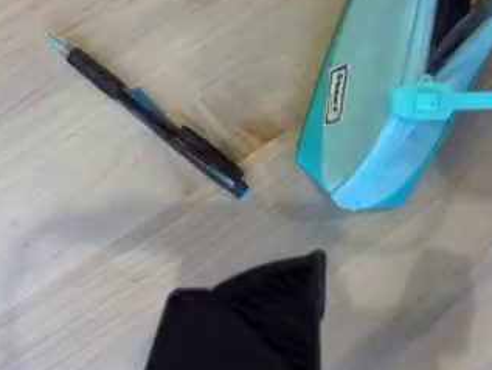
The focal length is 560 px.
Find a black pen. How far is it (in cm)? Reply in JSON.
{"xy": [187, 142], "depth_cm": 33.8}
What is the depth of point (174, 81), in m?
0.347
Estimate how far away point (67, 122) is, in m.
0.332
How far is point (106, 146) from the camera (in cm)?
33.6
